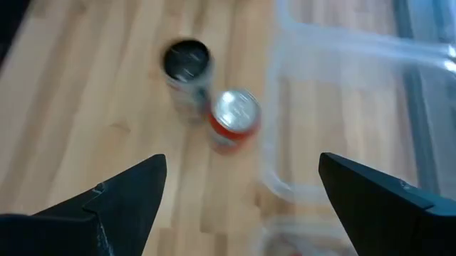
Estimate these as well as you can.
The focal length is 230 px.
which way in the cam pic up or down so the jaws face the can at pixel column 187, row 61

up

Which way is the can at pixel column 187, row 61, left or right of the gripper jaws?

left

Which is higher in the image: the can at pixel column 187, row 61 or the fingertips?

the can at pixel column 187, row 61

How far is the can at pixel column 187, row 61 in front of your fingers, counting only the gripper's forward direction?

around 15.9 cm

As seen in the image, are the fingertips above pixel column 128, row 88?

no

